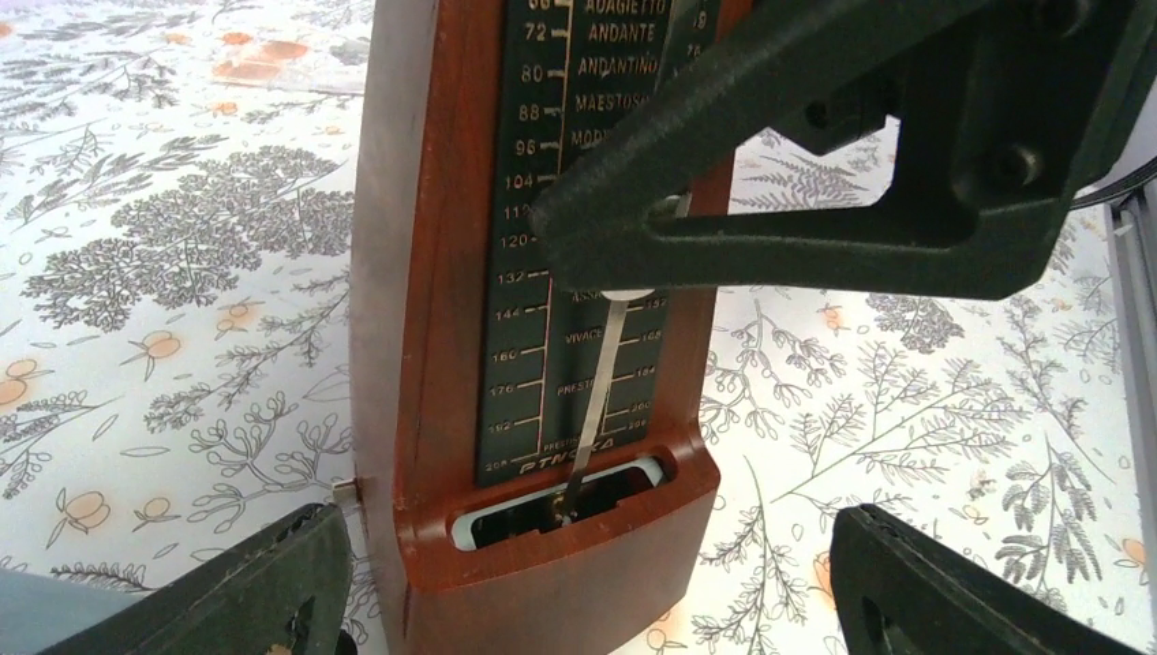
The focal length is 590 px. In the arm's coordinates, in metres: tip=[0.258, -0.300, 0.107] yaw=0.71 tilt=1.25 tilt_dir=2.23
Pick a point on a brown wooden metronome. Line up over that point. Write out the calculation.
Brown wooden metronome: at (508, 78)
Spot straight below the gripper: below the image
Error right in the image: about -0.021 m
Error up in the image: about 0.040 m
Image right, in the arm's axes = (cos(yaw), sin(yaw)) = (cos(0.71), sin(0.71)) = (0.758, 0.652)
Image up, in the arm's axes = (-sin(yaw), cos(yaw)) = (-0.652, 0.758)
Move = error right * image right + error up * image up = -0.021 * (0.758, 0.652) + 0.040 * (-0.652, 0.758) = (-0.042, 0.017) m
Goal = tip + move = (0.258, -0.300) + (-0.042, 0.017) = (0.216, -0.283) m
Length of the move = sqrt((-0.042)^2 + 0.017^2) = 0.045 m
Lined up to begin with (within 0.02 m)? 0.045 >= 0.02, so no
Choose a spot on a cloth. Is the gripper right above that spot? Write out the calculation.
Cloth: at (929, 408)
Spot straight below the gripper: below the image
Error right in the image: about 0.175 m
Error up in the image: about 0.127 m
Image right, in the arm's axes = (cos(yaw), sin(yaw)) = (cos(0.71), sin(0.71)) = (0.758, 0.652)
Image up, in the arm's axes = (-sin(yaw), cos(yaw)) = (-0.652, 0.758)
Move = error right * image right + error up * image up = 0.175 * (0.758, 0.652) + 0.127 * (-0.652, 0.758) = (0.050, 0.210) m
Goal = tip + move = (0.258, -0.300) + (0.050, 0.210) = (0.308, -0.090) m
Length of the move = sqrt(0.050^2 + 0.210^2) = 0.216 m
Lined up (within 0.02 m)? 0.216 >= 0.02, so no
